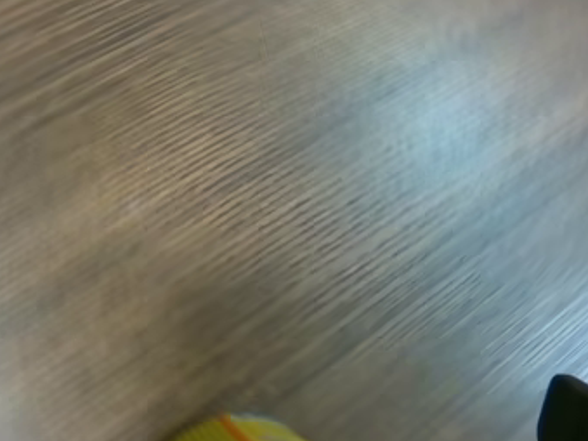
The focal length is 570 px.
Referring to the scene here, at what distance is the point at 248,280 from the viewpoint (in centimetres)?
18.6

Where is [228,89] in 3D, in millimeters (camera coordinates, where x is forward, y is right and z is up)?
(190, -23, 45)

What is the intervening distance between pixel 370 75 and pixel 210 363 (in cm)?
11.8

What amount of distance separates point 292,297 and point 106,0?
0.115 m

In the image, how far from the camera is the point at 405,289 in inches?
8.16

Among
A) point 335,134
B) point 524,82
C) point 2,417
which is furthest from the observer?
point 524,82

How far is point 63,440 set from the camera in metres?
0.161

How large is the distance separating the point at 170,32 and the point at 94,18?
0.025 metres

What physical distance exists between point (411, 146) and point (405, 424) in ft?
0.329

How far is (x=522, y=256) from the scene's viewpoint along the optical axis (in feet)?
0.748

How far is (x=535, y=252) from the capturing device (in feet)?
0.756

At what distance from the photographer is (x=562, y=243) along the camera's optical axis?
236 mm

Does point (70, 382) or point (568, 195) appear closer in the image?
point (70, 382)

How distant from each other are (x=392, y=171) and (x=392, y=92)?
0.098ft

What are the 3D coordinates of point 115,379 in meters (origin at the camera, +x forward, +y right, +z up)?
(0.168, -0.054, -0.048)

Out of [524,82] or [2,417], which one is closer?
[2,417]

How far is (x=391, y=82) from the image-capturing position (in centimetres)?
21.4

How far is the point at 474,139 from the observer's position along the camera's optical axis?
0.225m

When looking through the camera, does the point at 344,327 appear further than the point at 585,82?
No

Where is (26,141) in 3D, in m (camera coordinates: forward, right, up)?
(0.165, -0.081, 0.024)

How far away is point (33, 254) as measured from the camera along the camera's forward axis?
16.3 cm

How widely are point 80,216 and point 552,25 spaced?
21.0cm

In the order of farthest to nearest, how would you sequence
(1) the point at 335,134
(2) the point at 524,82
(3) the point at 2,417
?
1. (2) the point at 524,82
2. (1) the point at 335,134
3. (3) the point at 2,417
